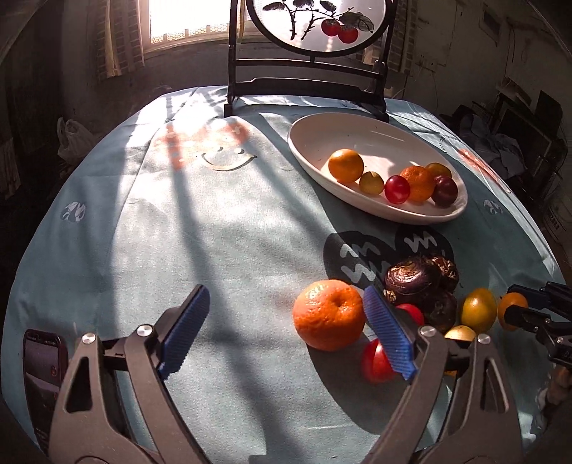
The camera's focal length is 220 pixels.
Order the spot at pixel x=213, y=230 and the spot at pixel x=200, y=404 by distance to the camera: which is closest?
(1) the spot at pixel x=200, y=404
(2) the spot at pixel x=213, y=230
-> (1)
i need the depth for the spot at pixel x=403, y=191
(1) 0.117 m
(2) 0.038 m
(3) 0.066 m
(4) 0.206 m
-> (4)
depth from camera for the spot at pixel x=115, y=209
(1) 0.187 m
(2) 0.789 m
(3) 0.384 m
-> (1)
